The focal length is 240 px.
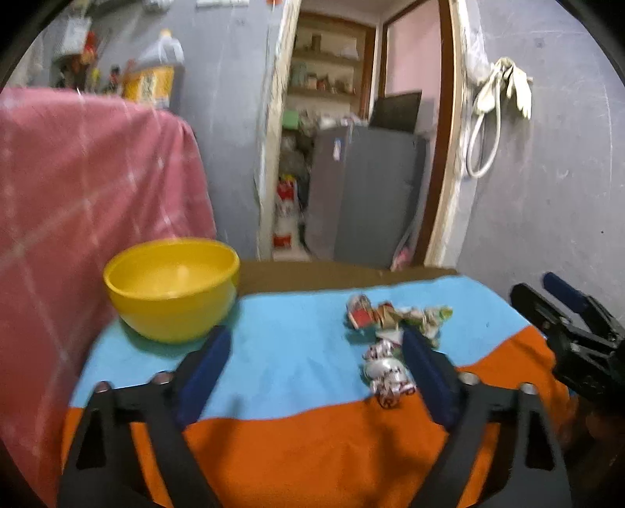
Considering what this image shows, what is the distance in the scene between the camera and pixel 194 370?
0.073m

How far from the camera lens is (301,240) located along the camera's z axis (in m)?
1.687

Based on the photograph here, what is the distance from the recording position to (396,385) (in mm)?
139

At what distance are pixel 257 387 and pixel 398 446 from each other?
106mm

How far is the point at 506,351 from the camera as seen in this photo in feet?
0.582

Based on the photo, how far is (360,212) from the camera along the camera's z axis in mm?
1143

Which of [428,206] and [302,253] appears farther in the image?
[302,253]

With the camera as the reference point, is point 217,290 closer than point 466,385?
No

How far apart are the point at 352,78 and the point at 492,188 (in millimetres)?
1609

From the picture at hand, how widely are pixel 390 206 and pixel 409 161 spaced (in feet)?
0.867

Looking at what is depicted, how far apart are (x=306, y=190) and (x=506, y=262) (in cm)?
128.7

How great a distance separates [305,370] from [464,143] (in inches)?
37.83

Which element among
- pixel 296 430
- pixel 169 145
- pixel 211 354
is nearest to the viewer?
pixel 211 354

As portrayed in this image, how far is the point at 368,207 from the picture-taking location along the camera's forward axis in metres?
1.144

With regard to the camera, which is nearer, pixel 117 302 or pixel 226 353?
pixel 226 353

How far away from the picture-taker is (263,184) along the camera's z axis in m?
0.653

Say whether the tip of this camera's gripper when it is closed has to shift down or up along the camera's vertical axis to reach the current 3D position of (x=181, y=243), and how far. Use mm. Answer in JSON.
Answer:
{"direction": "up", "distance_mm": 58}

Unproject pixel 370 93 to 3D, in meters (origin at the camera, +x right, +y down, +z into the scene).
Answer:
(0.456, -1.381, 1.549)

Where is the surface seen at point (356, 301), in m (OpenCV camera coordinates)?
(0.043, 0.039, 0.238)

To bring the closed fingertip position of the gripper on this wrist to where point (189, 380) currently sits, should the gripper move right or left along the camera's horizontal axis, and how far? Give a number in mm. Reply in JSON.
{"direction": "left", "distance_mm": 43}

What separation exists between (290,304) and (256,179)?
0.501 meters

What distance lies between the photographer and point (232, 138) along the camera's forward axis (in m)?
0.569

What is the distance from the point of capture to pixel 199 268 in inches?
9.89

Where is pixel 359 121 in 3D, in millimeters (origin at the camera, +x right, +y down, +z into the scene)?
(363, -1119, 1628)

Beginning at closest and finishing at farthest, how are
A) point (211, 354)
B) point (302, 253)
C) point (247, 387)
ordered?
point (211, 354)
point (247, 387)
point (302, 253)

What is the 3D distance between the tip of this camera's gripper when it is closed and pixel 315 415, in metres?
0.065

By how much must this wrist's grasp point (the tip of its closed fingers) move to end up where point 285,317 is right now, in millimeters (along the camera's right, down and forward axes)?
(-28, 19, 103)
